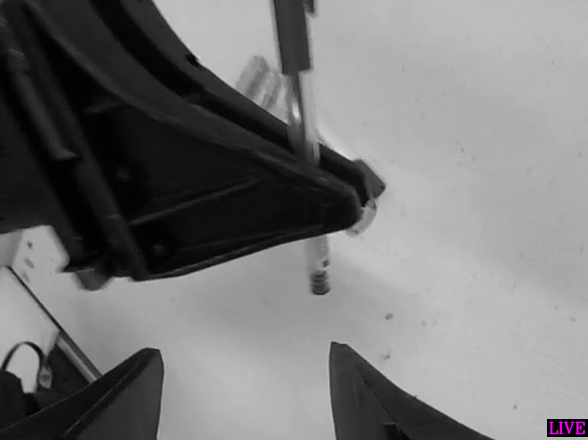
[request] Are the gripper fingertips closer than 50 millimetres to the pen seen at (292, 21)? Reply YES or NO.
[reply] NO
